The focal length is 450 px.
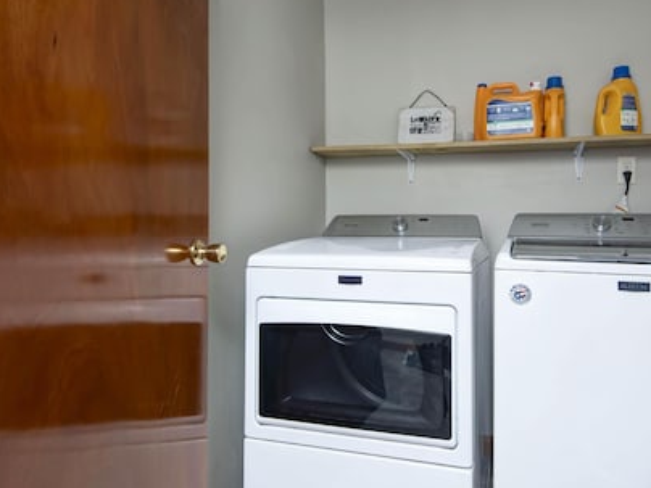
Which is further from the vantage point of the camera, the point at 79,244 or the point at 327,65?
the point at 327,65

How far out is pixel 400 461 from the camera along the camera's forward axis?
4.53 feet

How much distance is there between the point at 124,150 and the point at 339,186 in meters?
1.61

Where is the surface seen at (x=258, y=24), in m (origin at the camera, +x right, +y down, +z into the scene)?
(-0.25, -0.87, 1.81)

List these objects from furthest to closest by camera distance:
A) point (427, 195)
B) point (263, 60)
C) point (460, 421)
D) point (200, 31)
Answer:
point (427, 195) → point (263, 60) → point (460, 421) → point (200, 31)

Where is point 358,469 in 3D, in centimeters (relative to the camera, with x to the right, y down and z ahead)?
(11, 69, 143)

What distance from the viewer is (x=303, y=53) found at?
2.16m

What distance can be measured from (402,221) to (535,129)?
722 mm

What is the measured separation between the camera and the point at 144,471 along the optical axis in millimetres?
958

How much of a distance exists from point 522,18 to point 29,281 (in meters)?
2.16

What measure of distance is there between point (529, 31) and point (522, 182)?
2.36 feet

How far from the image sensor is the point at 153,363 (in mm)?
965

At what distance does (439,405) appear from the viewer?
4.43 feet

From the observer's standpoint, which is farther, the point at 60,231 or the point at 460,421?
the point at 460,421

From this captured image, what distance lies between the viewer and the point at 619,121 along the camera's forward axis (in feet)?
5.64

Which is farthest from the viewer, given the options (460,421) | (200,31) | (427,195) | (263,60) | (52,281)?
(427,195)

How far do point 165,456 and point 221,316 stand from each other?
0.68m

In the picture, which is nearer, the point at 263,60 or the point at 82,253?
the point at 82,253

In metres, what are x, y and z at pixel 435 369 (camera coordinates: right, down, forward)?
(0.34, 0.38, 1.36)

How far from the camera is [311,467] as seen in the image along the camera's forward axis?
1499 mm

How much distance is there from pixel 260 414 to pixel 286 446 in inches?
5.2

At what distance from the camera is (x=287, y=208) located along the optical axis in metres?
2.05

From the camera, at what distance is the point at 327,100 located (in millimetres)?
2405
